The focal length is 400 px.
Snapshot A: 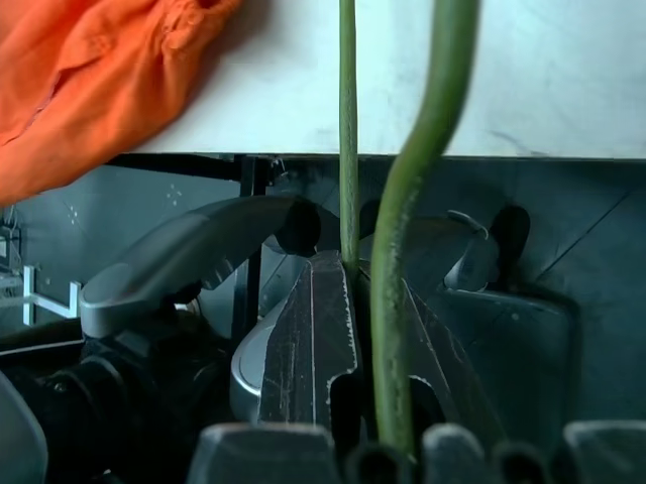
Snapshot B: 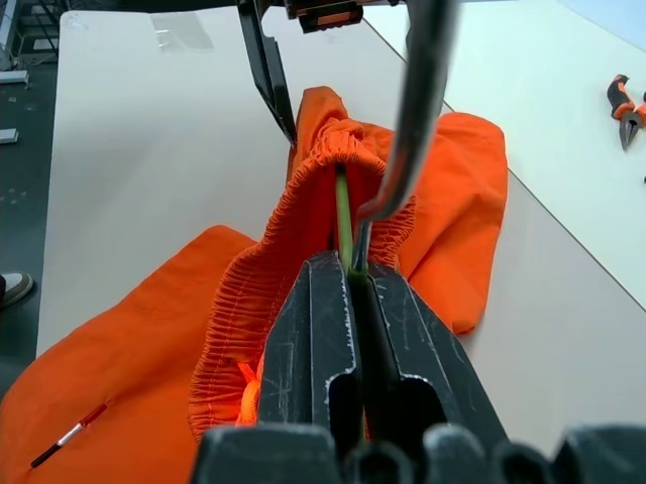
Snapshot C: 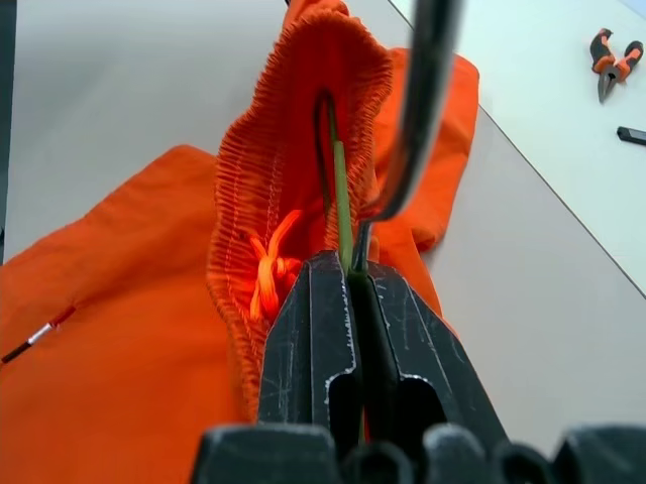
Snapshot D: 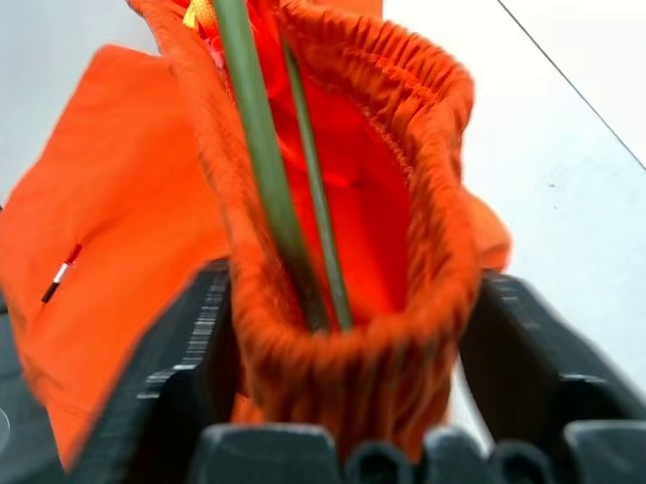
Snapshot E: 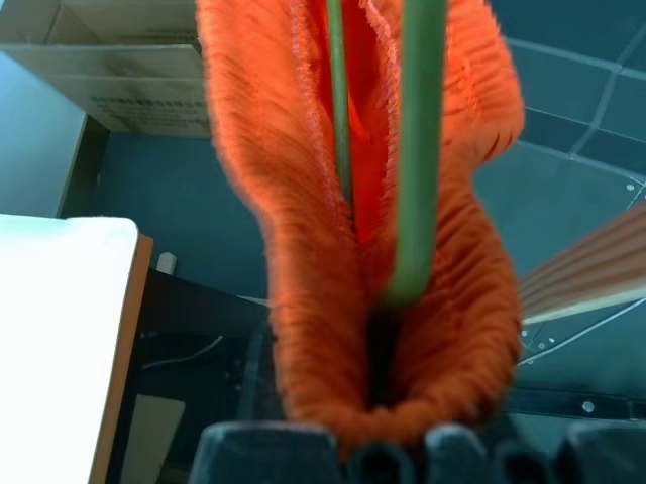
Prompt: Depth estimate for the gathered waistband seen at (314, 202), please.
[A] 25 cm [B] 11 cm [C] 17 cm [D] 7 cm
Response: [B]

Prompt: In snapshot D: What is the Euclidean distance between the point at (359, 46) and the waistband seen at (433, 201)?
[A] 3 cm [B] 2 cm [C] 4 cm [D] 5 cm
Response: [D]

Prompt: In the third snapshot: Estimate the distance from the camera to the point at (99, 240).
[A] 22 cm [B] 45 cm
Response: [A]

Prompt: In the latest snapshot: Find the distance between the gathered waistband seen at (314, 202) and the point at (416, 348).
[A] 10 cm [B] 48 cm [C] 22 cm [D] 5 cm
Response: [D]

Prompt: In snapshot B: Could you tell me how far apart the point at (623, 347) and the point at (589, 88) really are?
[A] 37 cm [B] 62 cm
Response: [A]

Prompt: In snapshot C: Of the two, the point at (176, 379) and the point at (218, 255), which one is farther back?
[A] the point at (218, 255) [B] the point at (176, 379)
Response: [B]

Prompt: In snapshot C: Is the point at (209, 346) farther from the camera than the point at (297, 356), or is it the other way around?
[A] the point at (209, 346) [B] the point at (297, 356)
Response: [A]

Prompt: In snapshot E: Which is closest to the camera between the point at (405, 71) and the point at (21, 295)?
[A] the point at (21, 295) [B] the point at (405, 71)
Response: [B]

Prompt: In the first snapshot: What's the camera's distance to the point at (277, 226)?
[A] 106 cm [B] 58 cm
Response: [B]

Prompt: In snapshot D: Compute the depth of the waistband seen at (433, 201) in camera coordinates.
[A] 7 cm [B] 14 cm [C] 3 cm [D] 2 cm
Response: [A]

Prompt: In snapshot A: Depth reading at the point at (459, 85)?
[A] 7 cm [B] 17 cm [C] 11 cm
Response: [A]

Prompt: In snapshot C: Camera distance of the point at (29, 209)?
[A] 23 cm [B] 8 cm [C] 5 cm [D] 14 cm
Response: [A]

